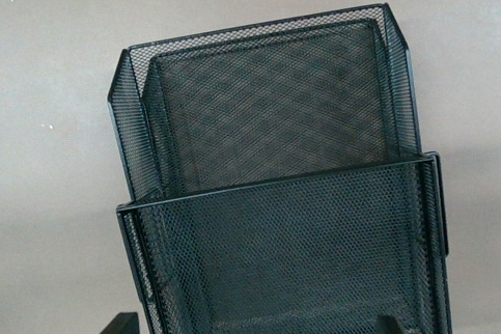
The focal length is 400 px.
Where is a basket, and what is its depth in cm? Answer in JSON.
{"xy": [285, 240], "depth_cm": 46.2}
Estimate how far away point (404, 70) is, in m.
0.33
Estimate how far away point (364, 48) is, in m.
0.43
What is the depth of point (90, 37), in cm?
43.3
